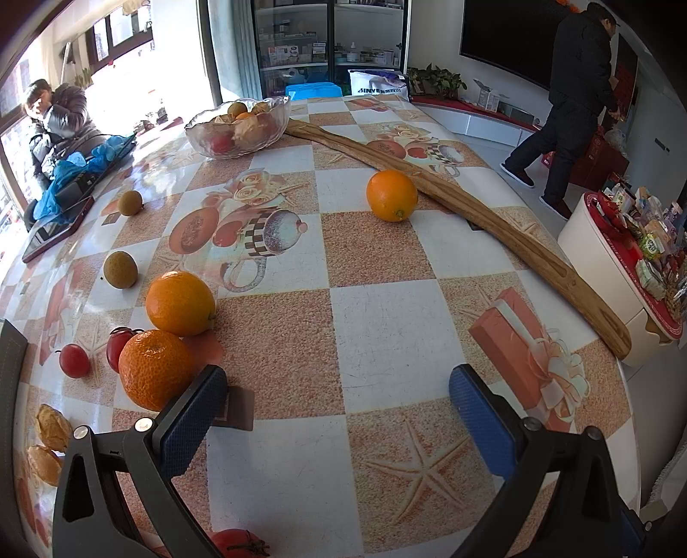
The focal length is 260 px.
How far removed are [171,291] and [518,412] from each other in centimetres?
17.8

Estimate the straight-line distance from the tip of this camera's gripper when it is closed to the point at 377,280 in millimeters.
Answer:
50

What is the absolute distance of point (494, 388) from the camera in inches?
4.21

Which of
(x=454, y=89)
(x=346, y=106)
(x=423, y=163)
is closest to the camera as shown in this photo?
(x=423, y=163)

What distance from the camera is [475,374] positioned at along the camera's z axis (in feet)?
0.310

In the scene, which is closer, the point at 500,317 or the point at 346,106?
the point at 500,317

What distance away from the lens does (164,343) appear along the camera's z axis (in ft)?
0.306

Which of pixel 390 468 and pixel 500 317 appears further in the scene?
pixel 500 317

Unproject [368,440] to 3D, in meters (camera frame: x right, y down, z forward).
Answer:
(0.013, 0.061, 0.098)

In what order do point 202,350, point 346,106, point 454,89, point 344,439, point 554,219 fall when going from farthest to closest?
1. point 454,89
2. point 554,219
3. point 346,106
4. point 202,350
5. point 344,439

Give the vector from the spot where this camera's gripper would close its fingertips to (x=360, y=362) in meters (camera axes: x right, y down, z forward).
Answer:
(0.011, -0.003, -0.012)

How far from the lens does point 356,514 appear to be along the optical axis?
0.078 m

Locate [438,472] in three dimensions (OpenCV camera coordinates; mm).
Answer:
(43, 76, 87)

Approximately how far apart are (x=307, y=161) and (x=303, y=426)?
0.224 meters

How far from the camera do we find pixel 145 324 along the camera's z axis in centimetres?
12.7

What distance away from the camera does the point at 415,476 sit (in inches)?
3.43

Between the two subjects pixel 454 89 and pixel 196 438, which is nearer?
pixel 196 438

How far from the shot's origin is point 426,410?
104 millimetres

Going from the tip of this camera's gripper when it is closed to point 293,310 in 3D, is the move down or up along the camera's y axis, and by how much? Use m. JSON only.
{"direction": "up", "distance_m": 0.025}

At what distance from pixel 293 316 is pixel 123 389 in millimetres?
109

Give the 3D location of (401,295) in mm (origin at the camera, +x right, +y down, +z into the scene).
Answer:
(34, 2, 140)

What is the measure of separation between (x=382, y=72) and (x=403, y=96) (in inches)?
7.85

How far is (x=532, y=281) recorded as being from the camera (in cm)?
14.3

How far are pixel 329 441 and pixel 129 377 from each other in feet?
0.294

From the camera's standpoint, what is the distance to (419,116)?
315 millimetres

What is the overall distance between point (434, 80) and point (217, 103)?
1469 millimetres

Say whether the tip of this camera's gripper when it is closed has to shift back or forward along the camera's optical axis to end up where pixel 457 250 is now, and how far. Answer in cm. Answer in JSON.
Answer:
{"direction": "forward", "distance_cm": 3.0}
